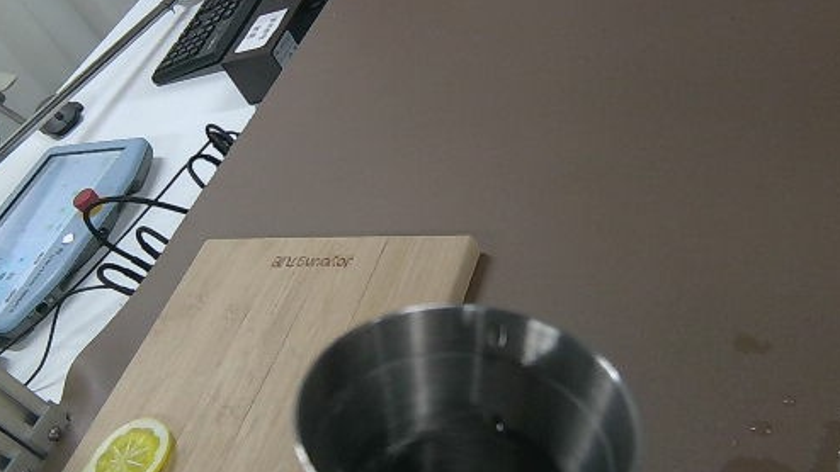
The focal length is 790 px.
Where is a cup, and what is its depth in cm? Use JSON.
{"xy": [468, 438], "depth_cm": 25.1}
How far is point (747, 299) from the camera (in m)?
0.407
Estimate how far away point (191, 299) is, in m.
0.588
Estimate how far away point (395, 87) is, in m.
0.701
